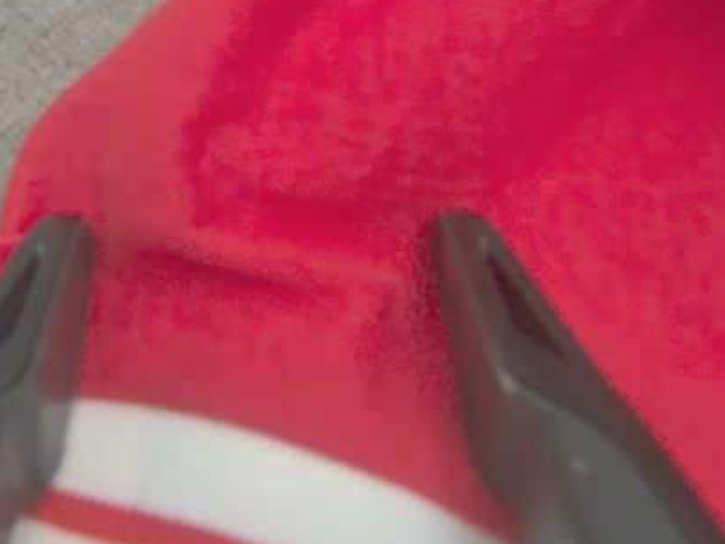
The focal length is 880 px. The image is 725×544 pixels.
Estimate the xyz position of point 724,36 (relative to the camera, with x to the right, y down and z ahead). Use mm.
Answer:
(47, -31, 115)

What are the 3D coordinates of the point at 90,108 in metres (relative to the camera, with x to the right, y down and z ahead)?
(-0.031, -0.019, 0.098)

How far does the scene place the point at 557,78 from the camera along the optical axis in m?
0.105

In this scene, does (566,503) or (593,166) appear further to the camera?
(593,166)

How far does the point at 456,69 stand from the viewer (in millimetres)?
100

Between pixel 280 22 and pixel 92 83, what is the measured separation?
0.023 meters

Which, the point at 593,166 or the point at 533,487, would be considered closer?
the point at 533,487

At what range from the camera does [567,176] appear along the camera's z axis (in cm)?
10.9

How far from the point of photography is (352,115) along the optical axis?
0.330 feet

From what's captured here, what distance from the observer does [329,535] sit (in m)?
0.090

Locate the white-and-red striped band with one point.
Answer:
(282,512)

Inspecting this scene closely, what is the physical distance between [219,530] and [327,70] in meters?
0.052

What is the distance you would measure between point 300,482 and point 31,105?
5.8 cm

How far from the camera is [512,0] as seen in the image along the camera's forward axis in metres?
0.100

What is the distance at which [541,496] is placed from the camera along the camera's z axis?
0.078 meters

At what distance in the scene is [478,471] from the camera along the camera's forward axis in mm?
92

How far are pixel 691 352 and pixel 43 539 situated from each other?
7.3 centimetres
